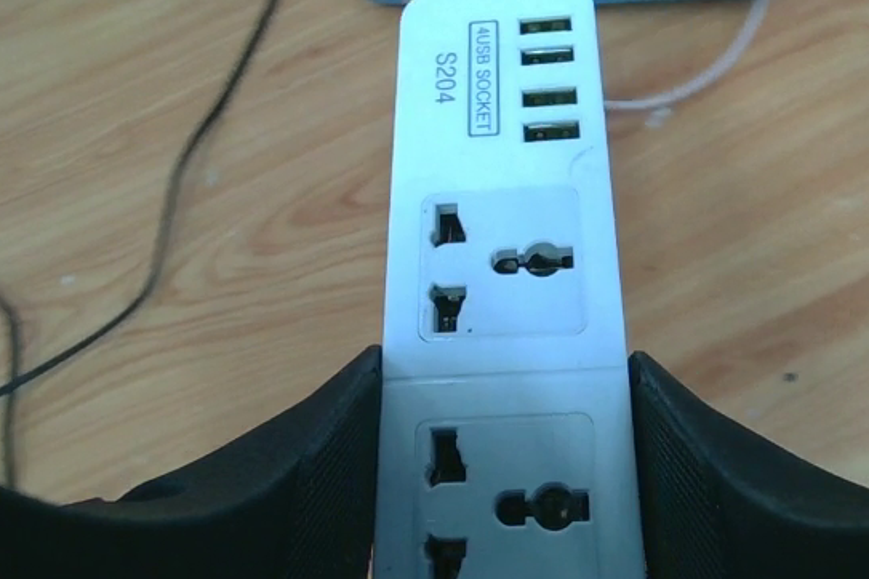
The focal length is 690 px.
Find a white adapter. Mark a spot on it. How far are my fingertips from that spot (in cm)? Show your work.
Where the fingertips would meet: at (513, 365), depth ≈ 14.9 cm
White adapter: at (506, 559), depth ≈ 12.2 cm
Ahead = object depth − fingertip depth = 12.2 − 14.9 = -2.7 cm
Right of the fingertips ≈ -0.1 cm
Down from the fingertips ≈ 3.1 cm
Straight-line distance = √(ahead² + right² + down²) = √((-2.7)² + (-0.1)² + 3.1²) = 4.1 cm
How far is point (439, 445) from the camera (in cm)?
13.1
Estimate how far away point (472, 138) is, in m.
0.15
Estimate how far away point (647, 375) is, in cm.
13.0
